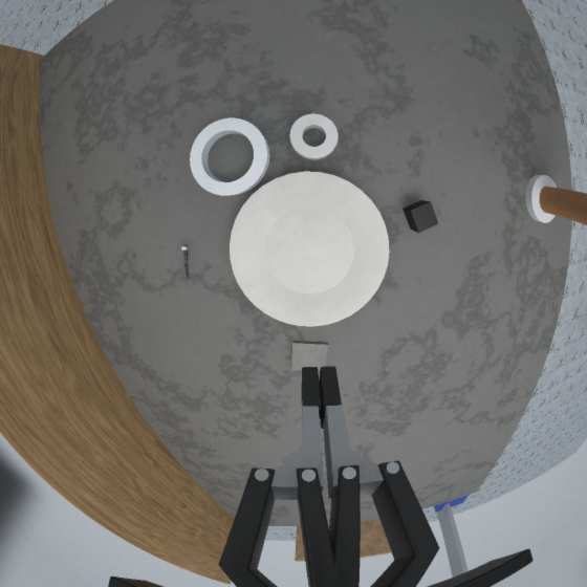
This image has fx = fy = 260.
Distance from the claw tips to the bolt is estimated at 0.343 metres.
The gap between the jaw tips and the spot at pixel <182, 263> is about 0.358 metres.
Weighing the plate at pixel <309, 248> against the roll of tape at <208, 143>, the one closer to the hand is the plate.
